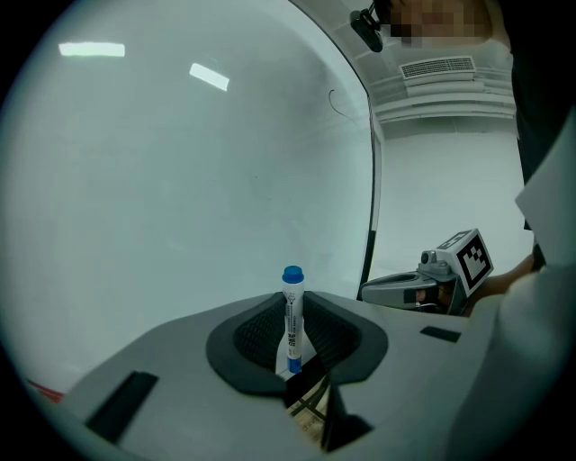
<question>Report the depth value at the whiteboard at x=181, y=181. Round it.</question>
<answer>about 8 cm</answer>
<question>Depth reading at the marker at x=290, y=320? Round it.</question>
<answer>about 11 cm</answer>
<question>Estimate the real-world distance between the surface at x=408, y=228 and the marker at x=290, y=320. Round it.</question>
<answer>about 212 cm</answer>
<question>Let me know the depth of the surface at x=245, y=125. Round it.</question>
<answer>about 10 cm</answer>
